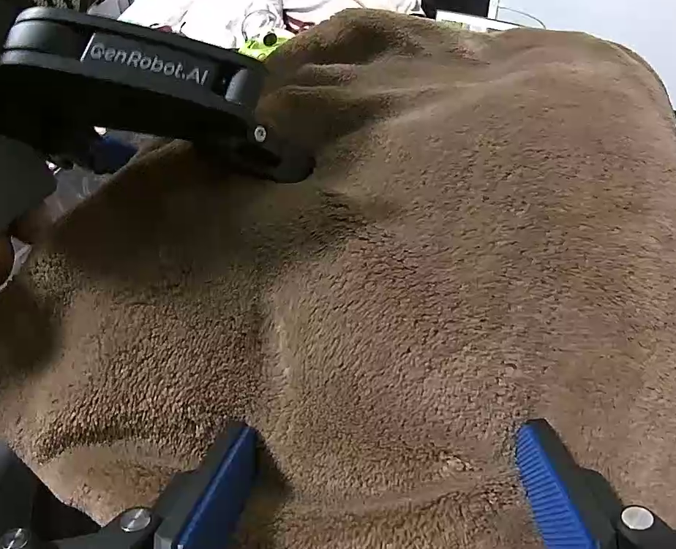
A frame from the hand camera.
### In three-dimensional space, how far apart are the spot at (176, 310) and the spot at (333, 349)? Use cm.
The distance is about 4.7 cm.

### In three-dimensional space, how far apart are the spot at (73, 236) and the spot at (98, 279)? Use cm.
The distance is about 1.9 cm.

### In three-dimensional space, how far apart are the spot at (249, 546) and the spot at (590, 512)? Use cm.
The distance is about 7.5 cm.

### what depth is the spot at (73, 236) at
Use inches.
Somewhere near 5.0 in.

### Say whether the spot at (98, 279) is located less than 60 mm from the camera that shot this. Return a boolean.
False

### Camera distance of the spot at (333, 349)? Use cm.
I'd estimate 11.8 cm.

